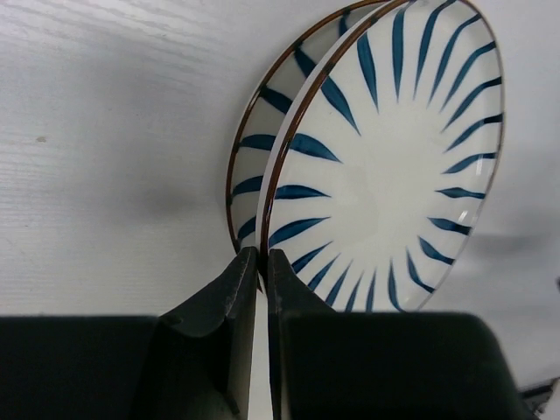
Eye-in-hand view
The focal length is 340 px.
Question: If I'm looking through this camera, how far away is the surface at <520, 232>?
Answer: Around 0.313 m.

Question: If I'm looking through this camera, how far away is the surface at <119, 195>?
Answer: Around 0.166 m.

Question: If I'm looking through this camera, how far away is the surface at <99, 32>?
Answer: Around 0.138 m.

